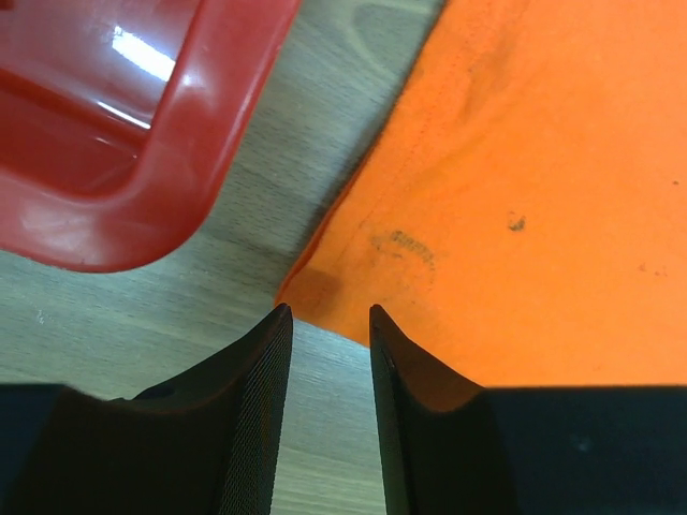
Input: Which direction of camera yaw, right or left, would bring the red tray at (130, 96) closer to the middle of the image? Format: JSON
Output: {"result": "left"}
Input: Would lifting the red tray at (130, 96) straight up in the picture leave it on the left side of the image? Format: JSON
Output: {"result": "yes"}
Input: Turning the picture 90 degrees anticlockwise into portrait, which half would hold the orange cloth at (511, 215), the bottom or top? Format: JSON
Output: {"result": "top"}
